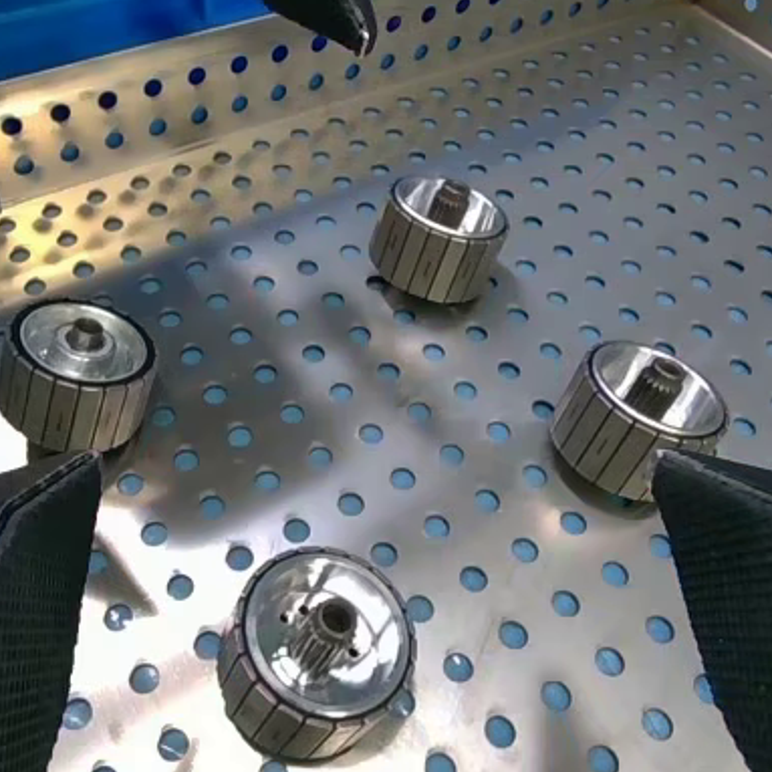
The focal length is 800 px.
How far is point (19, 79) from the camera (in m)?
0.227
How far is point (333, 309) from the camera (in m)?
0.231
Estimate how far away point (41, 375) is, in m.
0.176
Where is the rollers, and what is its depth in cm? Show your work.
Position in the image: (317, 654)
Edge pixels: (244, 737), (377, 571)
Span in the image = sqrt((377 - 244)**2 + (737 - 571)**2) = 213 px
Physical span ~ 4.2 cm
Depth = focal length * physical span / span in the image = 800 * 4.2 / 213 = 15.8 cm
